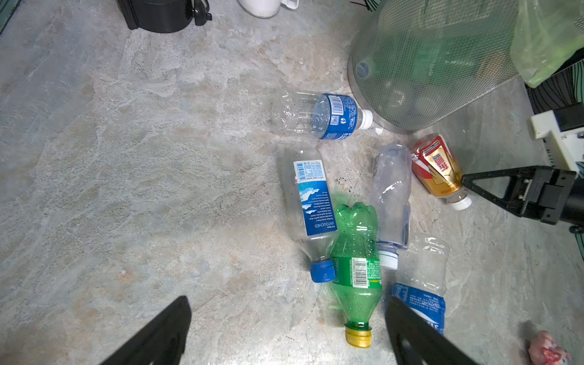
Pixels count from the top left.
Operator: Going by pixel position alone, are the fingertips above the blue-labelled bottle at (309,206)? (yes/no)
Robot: No.
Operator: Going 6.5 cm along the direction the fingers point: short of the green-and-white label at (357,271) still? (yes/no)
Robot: Yes.
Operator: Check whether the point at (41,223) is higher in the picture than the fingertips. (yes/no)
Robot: Yes.
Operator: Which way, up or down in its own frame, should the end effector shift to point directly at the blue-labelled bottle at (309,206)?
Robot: Move the gripper down.
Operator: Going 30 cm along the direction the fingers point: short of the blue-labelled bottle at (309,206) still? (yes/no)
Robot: No.
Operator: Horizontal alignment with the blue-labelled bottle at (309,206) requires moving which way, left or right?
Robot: For the blue-labelled bottle at (309,206), it's right.
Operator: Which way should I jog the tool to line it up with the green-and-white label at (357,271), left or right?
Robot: Right.
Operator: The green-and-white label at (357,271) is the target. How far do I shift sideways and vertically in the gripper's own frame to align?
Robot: You'd move 8.5 cm right and 10.6 cm down.
